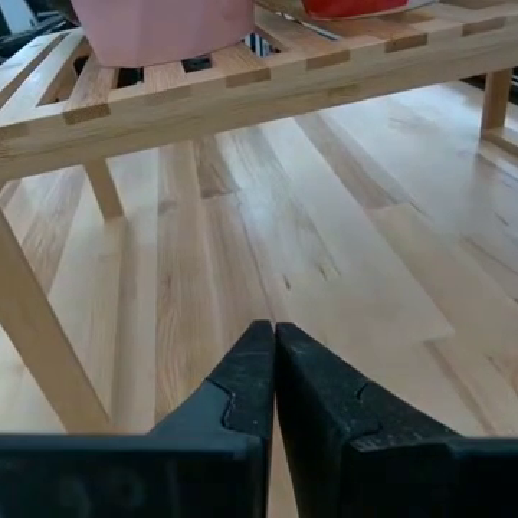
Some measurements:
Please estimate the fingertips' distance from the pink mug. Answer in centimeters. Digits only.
14.9
